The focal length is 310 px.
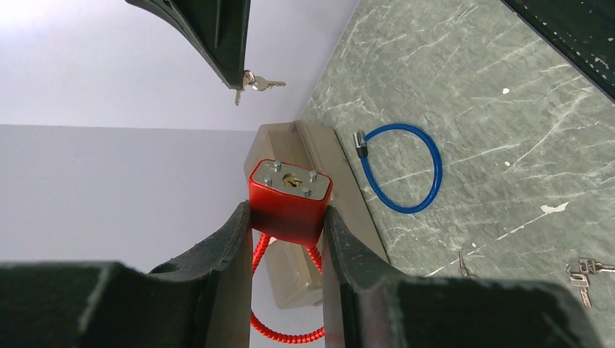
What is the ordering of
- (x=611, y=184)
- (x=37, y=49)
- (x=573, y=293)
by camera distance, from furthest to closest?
(x=37, y=49)
(x=573, y=293)
(x=611, y=184)

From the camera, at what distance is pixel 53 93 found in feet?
2.46

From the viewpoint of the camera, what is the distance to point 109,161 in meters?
0.83

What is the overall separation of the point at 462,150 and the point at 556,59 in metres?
0.17

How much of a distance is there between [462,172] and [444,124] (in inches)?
3.61

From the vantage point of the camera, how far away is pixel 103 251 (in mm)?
715

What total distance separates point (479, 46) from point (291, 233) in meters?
0.50

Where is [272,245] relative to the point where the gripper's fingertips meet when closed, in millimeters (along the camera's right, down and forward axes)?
(-74, 143, 577)

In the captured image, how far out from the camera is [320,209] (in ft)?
0.41

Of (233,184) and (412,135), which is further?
(233,184)

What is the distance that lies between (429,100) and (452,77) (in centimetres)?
5.7

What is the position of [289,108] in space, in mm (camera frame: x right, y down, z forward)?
(-56, -224, 1041)

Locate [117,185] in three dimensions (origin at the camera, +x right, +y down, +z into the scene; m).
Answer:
(-0.490, 0.026, 0.807)

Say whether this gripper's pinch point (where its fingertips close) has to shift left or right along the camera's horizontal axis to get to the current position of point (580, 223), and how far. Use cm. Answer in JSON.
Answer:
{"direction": "right", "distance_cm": 34.5}

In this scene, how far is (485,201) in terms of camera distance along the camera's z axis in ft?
1.61

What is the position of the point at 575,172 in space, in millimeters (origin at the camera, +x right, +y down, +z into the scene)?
(335, -4, 386)

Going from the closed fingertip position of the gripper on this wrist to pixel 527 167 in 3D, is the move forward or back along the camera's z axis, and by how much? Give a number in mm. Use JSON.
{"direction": "forward", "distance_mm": 285}

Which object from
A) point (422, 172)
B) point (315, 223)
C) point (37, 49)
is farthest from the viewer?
point (37, 49)

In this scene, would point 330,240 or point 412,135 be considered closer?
point 330,240

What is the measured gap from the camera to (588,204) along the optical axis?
0.38m

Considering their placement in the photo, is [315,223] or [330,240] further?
[315,223]

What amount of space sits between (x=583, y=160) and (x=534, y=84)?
0.388 ft

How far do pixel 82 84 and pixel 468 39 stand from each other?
84.6cm

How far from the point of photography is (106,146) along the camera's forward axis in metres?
0.85

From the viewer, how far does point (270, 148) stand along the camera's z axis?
0.74 meters

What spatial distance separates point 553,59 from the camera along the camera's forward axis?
0.40 meters

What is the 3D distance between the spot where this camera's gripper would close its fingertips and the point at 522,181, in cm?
42.8
